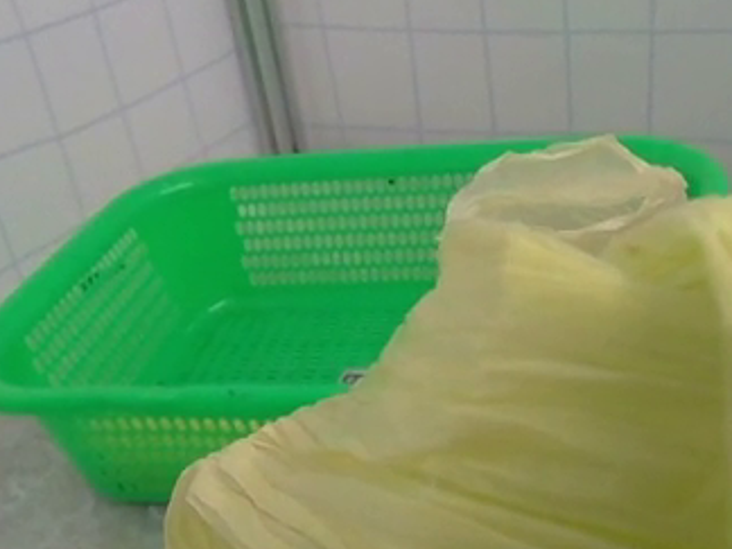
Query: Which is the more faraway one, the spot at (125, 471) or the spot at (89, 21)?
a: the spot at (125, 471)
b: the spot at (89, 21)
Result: b
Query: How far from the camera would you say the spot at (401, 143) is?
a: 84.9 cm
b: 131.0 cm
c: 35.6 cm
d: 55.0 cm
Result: a
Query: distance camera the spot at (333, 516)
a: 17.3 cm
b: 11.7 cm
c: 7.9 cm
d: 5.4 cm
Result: c
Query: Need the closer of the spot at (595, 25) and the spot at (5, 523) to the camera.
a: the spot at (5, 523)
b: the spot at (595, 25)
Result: a
